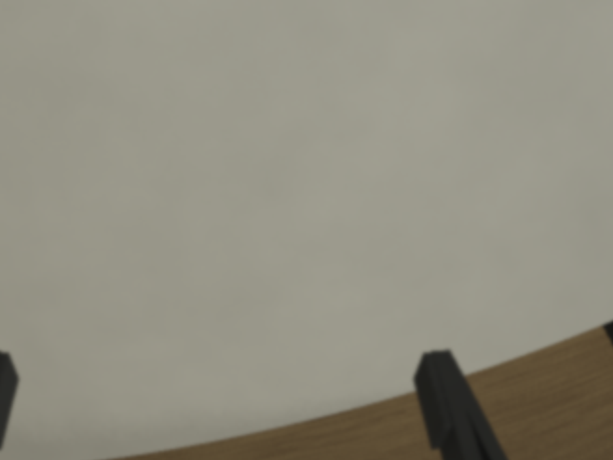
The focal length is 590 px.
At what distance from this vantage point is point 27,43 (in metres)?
0.161

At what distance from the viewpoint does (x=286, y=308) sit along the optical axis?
239mm

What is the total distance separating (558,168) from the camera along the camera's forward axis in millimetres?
210

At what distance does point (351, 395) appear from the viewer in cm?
28.1

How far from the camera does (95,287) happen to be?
8.81 inches

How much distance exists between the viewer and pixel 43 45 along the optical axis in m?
0.162

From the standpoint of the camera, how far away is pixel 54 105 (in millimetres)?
174

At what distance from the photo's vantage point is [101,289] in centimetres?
22.5

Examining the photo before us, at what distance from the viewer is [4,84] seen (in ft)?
0.550
